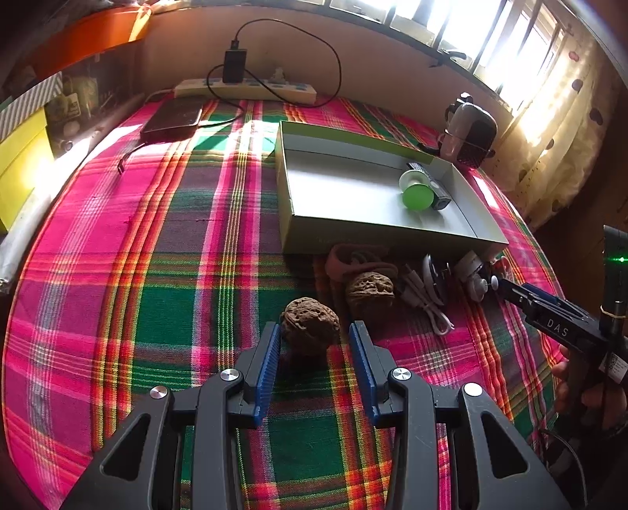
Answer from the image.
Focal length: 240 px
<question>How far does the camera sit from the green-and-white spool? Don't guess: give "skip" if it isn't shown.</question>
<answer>8.5 in.</answer>
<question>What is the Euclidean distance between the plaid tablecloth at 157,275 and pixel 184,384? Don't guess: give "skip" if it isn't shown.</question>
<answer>2.8 in.</answer>
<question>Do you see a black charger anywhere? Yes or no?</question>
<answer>Yes.</answer>
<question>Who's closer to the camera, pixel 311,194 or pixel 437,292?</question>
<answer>Pixel 437,292.</answer>
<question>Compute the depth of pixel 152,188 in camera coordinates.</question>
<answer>6.7 in.</answer>
